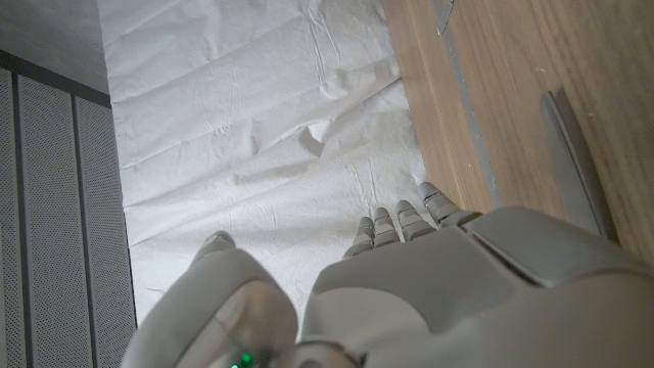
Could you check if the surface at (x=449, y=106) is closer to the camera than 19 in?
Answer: Yes.
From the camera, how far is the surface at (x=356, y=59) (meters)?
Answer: Its depth is about 0.57 m.
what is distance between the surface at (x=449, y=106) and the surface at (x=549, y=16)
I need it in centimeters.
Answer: They're about 17 cm apart.
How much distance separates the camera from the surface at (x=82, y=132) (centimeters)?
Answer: 119 cm.
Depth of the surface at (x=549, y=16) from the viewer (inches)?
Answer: 5 in, roughly.
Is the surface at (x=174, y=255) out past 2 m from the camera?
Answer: No.
